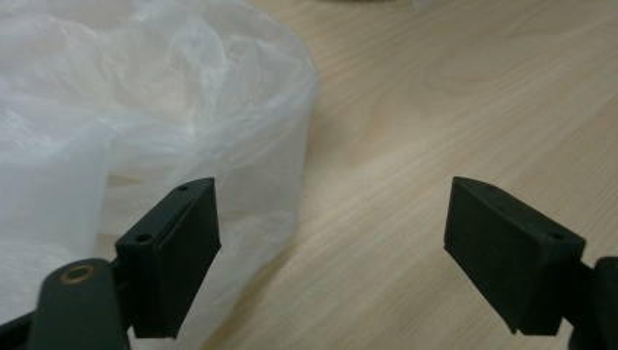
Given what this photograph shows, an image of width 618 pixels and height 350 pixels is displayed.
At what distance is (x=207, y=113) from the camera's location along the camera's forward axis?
0.167 metres

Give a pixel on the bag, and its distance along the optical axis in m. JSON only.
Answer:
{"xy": [145, 108], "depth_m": 0.167}

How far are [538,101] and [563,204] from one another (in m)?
0.069

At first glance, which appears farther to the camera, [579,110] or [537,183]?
[579,110]

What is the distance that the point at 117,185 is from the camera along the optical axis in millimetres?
142

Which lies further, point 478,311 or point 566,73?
point 566,73

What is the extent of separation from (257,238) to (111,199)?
68mm

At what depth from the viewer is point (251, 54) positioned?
0.193m

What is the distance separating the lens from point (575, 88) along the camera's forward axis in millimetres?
190

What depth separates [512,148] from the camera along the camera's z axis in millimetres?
164

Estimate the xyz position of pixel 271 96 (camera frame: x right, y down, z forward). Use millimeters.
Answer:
(-20, -43, 175)

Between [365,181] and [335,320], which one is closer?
[335,320]

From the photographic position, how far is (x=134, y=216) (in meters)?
0.134

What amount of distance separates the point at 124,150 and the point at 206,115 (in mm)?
42

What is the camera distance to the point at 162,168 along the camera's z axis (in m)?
0.148

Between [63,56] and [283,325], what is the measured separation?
0.650ft

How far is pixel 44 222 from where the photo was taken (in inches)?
5.20

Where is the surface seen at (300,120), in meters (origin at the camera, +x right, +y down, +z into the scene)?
(-0.004, -0.029, 0.167)
